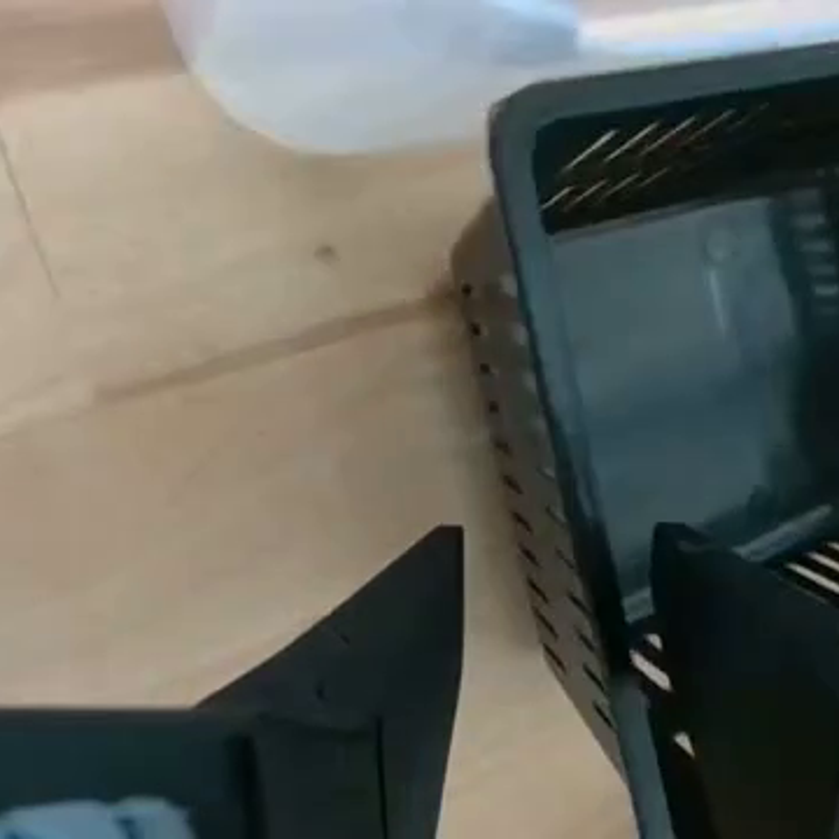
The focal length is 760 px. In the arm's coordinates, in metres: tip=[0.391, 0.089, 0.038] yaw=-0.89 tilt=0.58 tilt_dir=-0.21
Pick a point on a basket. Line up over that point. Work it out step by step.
Basket: pixel (830, 276)
Going straight down, the gripper lands at: (555, 556)
Gap right in the picture: about 0.100 m
Gap up in the picture: about 0.055 m
Picture right, in the arm's axes = (cos(yaw), sin(yaw)) = (cos(-0.89), sin(-0.89)) = (0.629, -0.777)
Picture up, in the arm's axes = (-sin(yaw), cos(yaw)) = (0.777, 0.629)
Move = gap right * picture right + gap up * picture up = 0.100 * (0.629, -0.777) + 0.055 * (0.777, 0.629) = (0.106, -0.043) m
Goal = tip + move = (0.391, 0.089) + (0.106, -0.043) = (0.497, 0.046) m
Distance to move = sqrt(0.106^2 + (-0.043)^2) = 0.114 m
Lined up already (within 0.02 m)? 0.114 >= 0.02, so no
